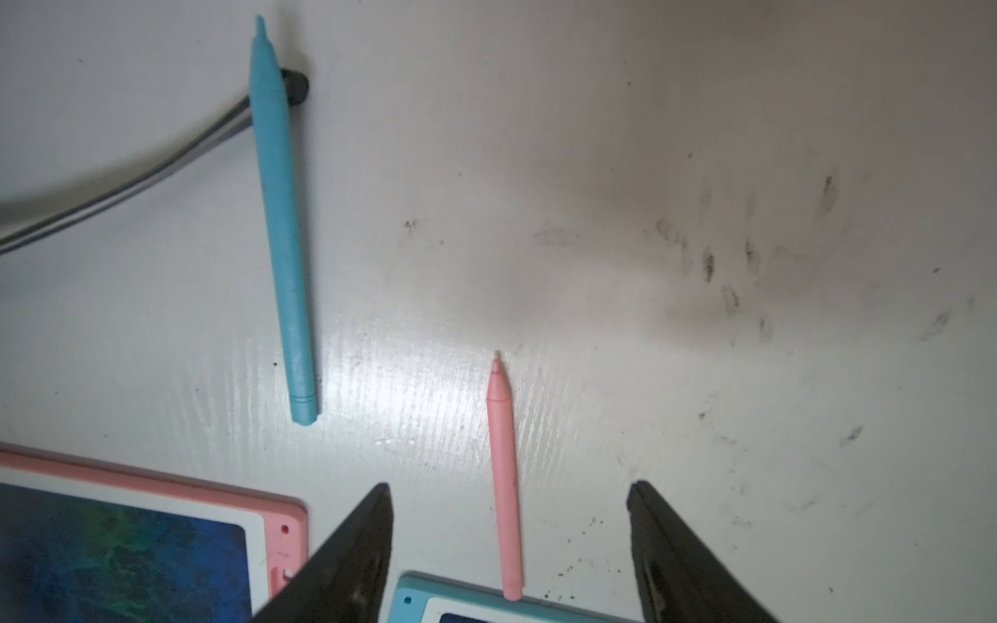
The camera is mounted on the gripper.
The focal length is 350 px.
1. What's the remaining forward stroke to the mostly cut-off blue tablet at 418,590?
Approx. 2.6 cm.
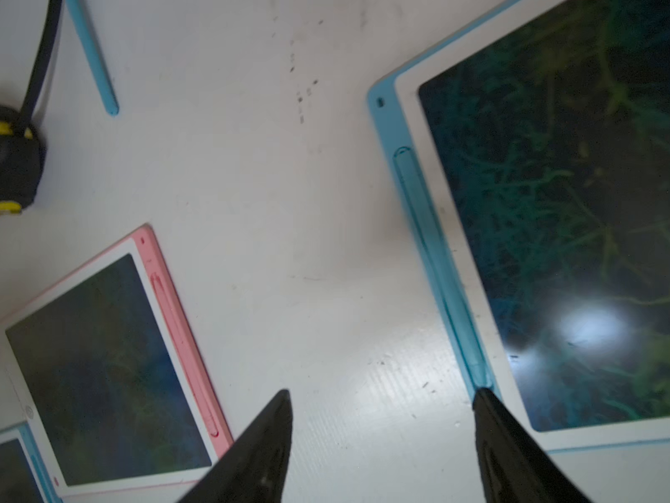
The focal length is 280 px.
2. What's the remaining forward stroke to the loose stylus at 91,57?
Approx. 18.4 cm.
